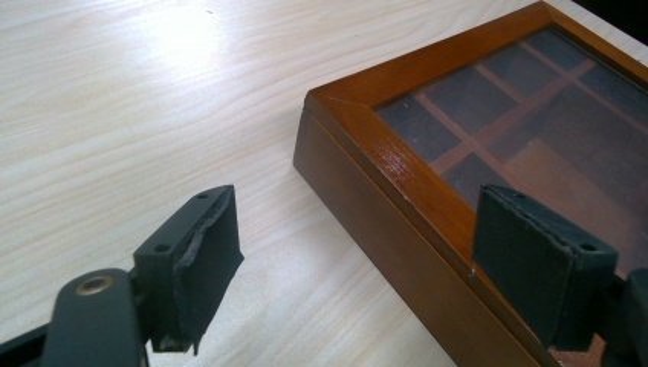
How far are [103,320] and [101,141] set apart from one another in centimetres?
17.7

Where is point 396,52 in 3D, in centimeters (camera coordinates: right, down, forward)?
(6.8, -12.0, 30.5)

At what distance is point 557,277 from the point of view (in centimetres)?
6.5

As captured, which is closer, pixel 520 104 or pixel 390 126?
pixel 390 126

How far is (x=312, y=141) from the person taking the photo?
0.18 meters

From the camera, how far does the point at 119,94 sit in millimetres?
216

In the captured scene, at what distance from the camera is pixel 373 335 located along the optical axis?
6.48 inches

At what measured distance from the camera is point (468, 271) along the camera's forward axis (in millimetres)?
126

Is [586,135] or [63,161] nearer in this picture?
[63,161]

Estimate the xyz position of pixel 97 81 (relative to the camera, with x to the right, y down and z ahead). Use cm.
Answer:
(-15.0, -6.7, 21.8)

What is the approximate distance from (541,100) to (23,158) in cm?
31.8

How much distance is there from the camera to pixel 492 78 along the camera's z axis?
21.9cm

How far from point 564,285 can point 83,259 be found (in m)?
0.19

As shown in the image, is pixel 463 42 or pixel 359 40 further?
pixel 359 40

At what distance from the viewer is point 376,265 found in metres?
0.18

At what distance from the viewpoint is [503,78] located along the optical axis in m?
0.22

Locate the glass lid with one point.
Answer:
(528,115)

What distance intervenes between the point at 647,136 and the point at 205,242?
29.6cm
